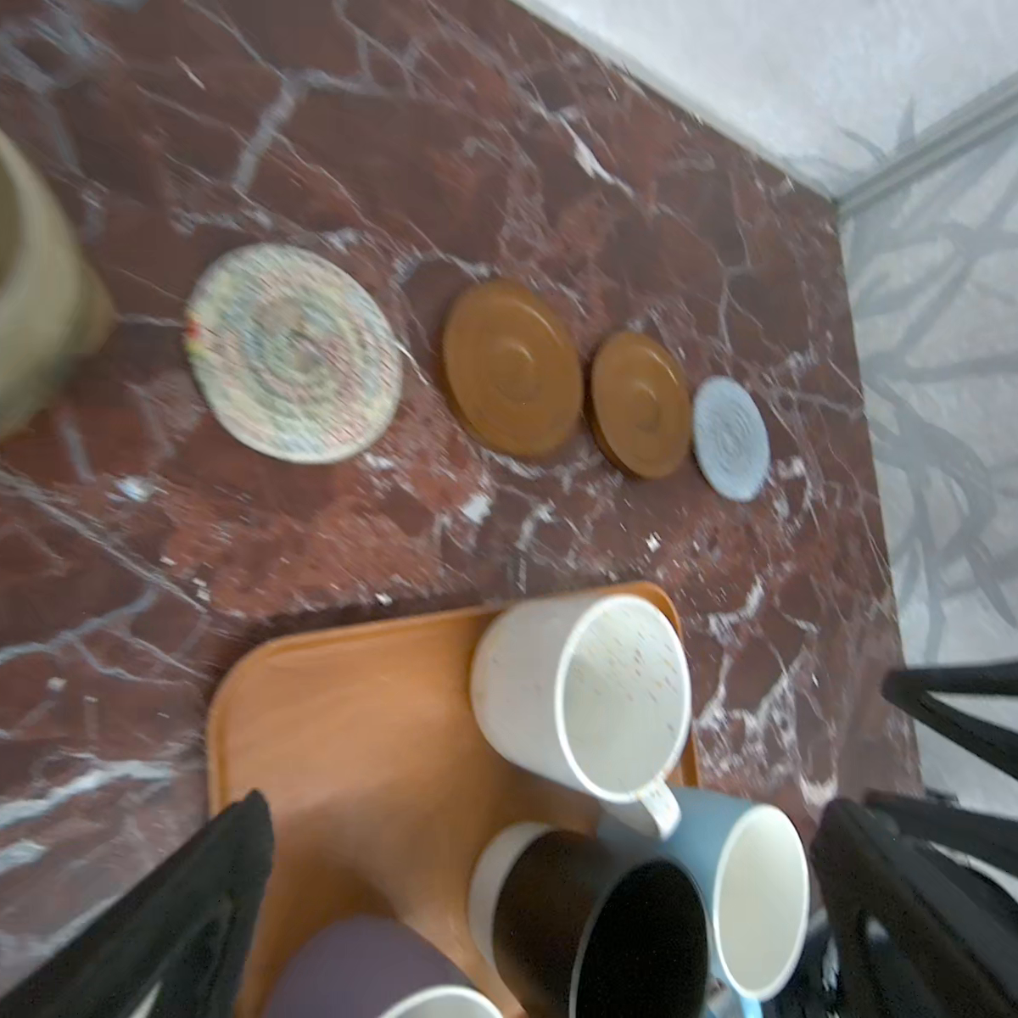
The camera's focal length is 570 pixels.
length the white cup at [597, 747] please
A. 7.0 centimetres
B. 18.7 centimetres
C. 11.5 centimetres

C.

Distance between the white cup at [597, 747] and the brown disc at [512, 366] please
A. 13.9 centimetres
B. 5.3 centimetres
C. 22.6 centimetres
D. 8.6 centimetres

C.

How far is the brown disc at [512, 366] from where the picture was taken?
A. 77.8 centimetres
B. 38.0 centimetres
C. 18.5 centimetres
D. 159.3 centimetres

B.

